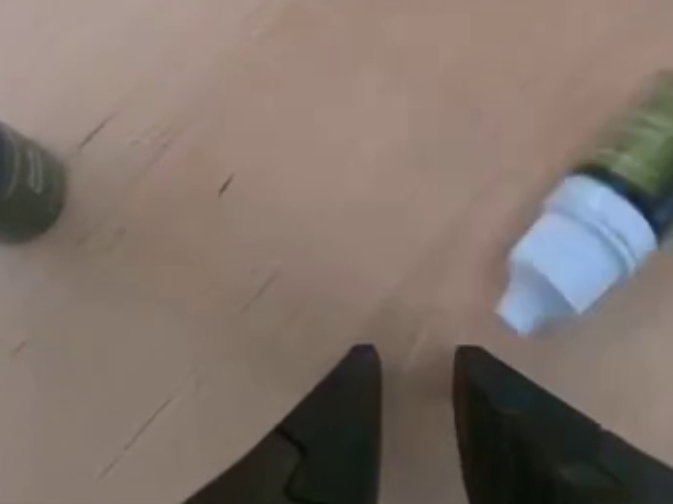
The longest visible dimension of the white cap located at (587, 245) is 1 inch.
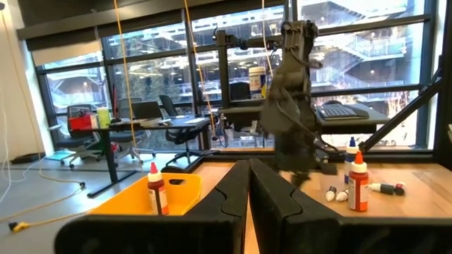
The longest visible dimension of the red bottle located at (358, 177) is 5 inches.
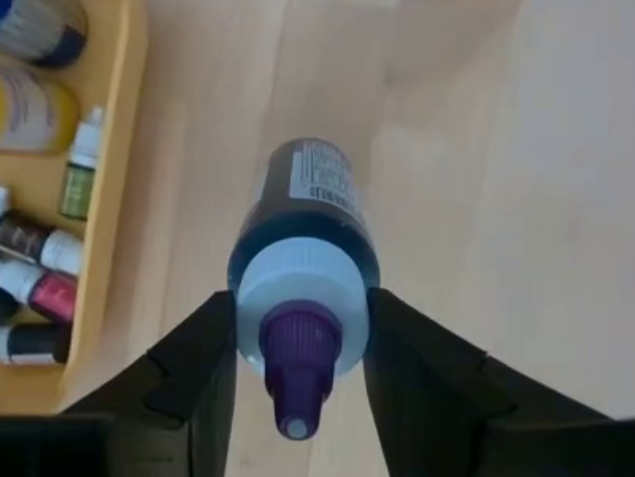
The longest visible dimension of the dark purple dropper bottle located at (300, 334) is 1 inch.
